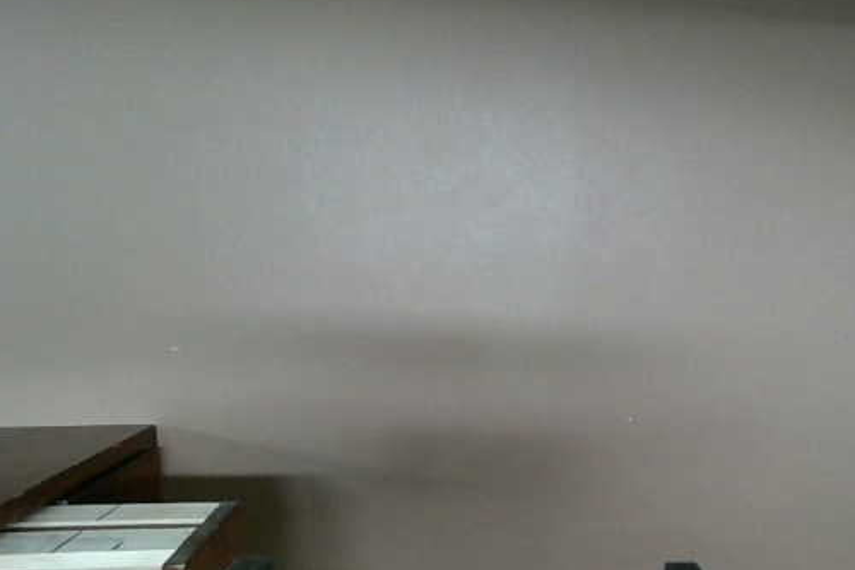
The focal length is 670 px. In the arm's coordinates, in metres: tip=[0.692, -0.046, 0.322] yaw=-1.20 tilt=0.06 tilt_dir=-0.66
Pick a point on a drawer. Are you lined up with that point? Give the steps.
Drawer: at (158, 557)
Where the gripper would land: (468, 340)
Gap right in the image ≈ -0.143 m
Gap up in the image ≈ -0.071 m
Image right, in the arm's axes = (cos(yaw), sin(yaw)) = (cos(-1.20), sin(-1.20)) = (0.362, -0.932)
Image up, in the arm's axes = (-sin(yaw), cos(yaw)) = (0.932, 0.362)
Move = gap right × image right + gap up × image up = -0.143 × (0.362, -0.932) + (-0.071) × (0.932, 0.362) = (-0.118, 0.108) m
Goal = tip + move = (0.692, -0.046) + (-0.118, 0.108) = (0.574, 0.062) m
Distance to move = √((-0.118)² + 0.108²) = 0.160 m
Lined up (within 0.02 m)? 0.160 ≥ 0.02, so no
